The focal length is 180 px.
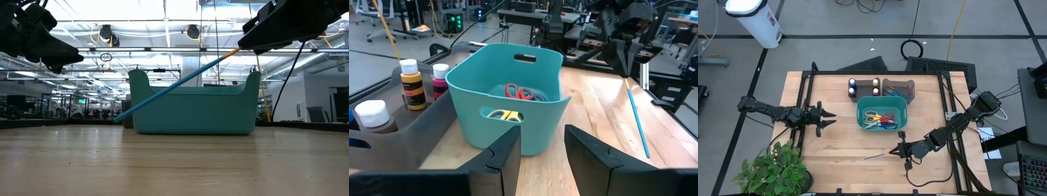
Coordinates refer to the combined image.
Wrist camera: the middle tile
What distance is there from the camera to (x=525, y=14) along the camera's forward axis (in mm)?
1055

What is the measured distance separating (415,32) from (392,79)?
4478mm

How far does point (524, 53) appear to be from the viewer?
46.1 cm

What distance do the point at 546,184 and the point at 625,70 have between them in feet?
0.898

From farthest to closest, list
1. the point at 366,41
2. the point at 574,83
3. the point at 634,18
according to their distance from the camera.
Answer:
the point at 366,41 → the point at 574,83 → the point at 634,18

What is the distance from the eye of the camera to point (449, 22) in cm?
448.4

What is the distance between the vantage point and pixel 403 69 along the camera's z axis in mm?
320

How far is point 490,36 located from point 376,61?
2.413 m

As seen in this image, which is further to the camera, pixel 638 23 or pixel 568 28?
pixel 568 28

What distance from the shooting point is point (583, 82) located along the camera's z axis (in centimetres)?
59.5

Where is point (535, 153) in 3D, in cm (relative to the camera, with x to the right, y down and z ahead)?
(1.7, 8.9, 28.9)

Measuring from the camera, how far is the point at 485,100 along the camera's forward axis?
222 mm

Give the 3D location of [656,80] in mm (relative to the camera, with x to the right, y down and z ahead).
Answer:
(522, -75, 692)

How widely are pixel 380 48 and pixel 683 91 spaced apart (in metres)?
4.088

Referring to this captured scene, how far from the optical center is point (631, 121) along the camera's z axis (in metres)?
0.422

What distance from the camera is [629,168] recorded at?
0.187ft

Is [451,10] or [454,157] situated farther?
[451,10]
